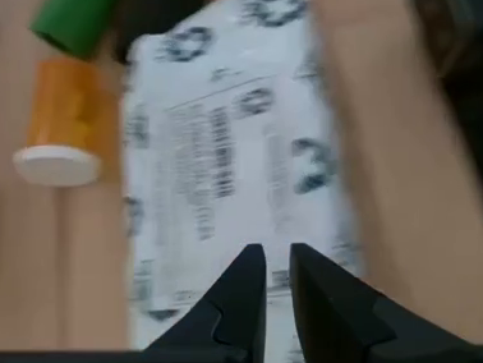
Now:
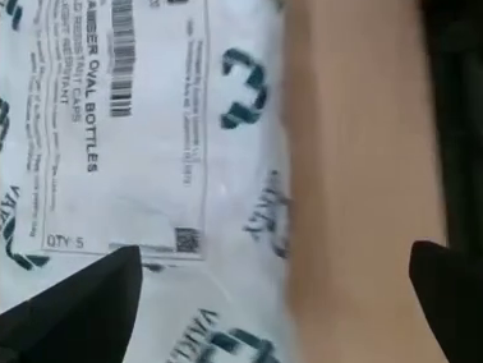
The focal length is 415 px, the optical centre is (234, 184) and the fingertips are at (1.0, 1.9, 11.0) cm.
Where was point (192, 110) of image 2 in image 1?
[275, 184]
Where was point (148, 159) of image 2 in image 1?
[246, 226]
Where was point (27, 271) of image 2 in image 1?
[159, 322]
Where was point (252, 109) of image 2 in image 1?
[320, 176]
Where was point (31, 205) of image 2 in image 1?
[161, 271]
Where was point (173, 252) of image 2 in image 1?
[269, 295]
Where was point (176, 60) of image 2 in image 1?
[261, 152]
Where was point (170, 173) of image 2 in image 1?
[264, 231]
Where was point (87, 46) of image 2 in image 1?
[194, 152]
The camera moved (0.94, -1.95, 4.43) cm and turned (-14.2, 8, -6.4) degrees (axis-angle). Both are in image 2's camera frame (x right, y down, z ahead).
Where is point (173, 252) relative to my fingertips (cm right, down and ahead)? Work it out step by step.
Match in image 1: (269, 295)
Lens distortion: small
With the camera's turn undone = (269, 295) rotated by (14.2, -8, 6.4) degrees = (204, 190)
Shift in y = 190 - 252 = -62 px
Pixels from centre = 190 - 184 = 6 px
Depth = (focal length · move down - pixels from centre · move ahead) / shift = (415 · (-1.95) - 6 · 4.43) / (-62) = (-809.25 - 26.58) / (-62) = -835.83 / (-62) = 13.5 cm
Right of the camera = (x - centre x) · depth / focal length = (173 - 234) · 13.5 / 415 = -2.0 cm
Down from the camera = (y - centre y) · depth / focal length = (252 - 184) · 13.5 / 415 = 2.2 cm
From the fingertips = (right, down, depth) - fingertips = (-2.0, 2.2, 13.5) - (1.0, 1.9, 11.0) = (-3.0, 0.3, 2.5) cm
Would the fingertips close on that exact spot? no
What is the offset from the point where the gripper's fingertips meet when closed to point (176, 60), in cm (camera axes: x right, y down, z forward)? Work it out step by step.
Match in image 1: (261, 152)
Lens distortion: small
With the camera's turn undone = (261, 152) rotated by (14.2, -8, 6.4) degrees = (212, 44)
Shift in x = 212 - 176 = 36 px
Pixels from centre = 212 - 234 = -22 px
Depth = (focal length · move right - pixels from centre · move ahead) / shift = (415 · 0.94 - (-22) · 4.43) / 36 = (390.1 - (-97.46)) / 36 = 487.56 / 36 = 13.5 cm
Right of the camera = (x - centre x) · depth / focal length = (176 - 234) · 13.5 / 415 = -1.9 cm
Down from the camera = (y - centre y) · depth / focal length = (60 - 184) · 13.5 / 415 = -4.0 cm
From the fingertips = (right, down, depth) - fingertips = (-1.9, -4.0, 13.5) - (1.0, 1.9, 11.0) = (-2.9, -5.9, 2.5) cm
Would the fingertips close on that exact spot? no
